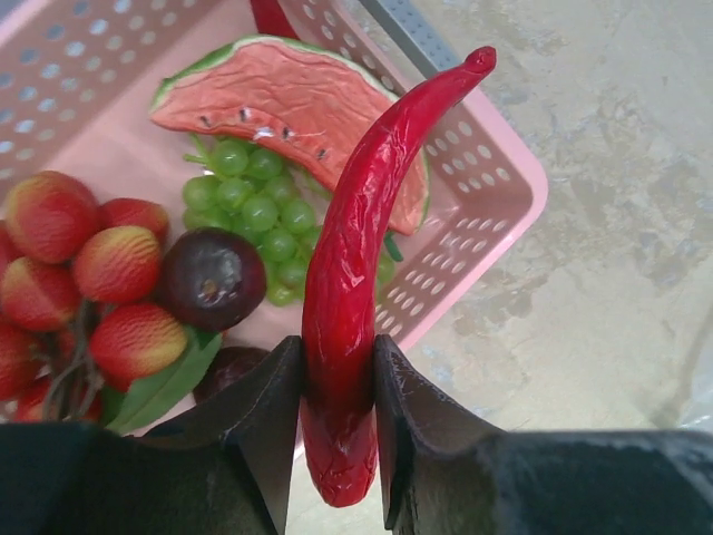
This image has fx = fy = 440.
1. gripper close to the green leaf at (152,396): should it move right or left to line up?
left
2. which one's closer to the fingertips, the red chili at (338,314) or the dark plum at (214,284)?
the red chili
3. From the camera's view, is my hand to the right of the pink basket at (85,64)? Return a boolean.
true
